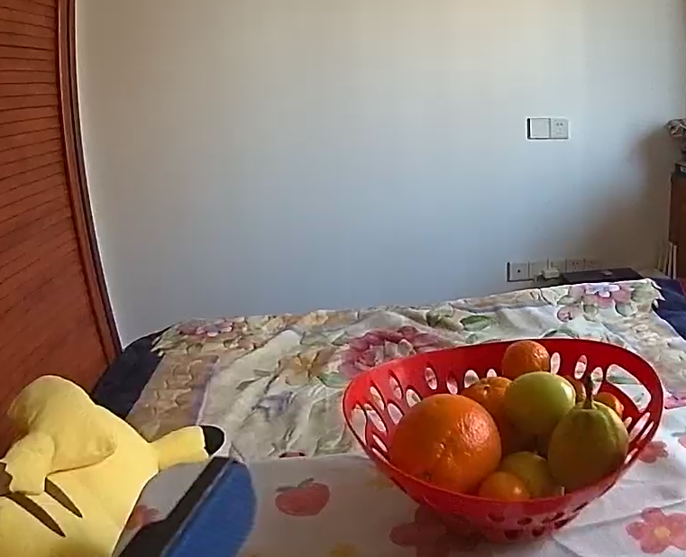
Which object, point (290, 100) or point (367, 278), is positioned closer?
point (290, 100)

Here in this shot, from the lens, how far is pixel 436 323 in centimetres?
140.2

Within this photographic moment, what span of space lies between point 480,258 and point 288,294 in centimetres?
81.4

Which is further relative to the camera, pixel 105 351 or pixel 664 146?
pixel 664 146

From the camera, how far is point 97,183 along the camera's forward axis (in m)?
2.18

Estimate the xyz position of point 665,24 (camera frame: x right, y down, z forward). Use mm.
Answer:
(1291, -1114, 1872)

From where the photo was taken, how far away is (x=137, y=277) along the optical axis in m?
2.31

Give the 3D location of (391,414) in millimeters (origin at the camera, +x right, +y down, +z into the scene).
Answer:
(40, 116, 463)

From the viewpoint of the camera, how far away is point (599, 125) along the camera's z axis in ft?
6.70

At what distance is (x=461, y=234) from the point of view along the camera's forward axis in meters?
2.22

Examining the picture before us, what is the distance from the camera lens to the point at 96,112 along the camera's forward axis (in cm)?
208.0

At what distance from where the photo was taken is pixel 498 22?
6.347ft

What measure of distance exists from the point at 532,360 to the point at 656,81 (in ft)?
6.81

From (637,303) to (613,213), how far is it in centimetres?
95.8

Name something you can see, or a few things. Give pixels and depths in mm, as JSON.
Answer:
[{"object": "red basket", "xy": [390, 396], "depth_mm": 469}]

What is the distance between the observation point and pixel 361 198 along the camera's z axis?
2.18 meters

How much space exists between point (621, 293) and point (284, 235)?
1.32 meters

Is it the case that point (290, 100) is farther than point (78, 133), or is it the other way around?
point (290, 100)
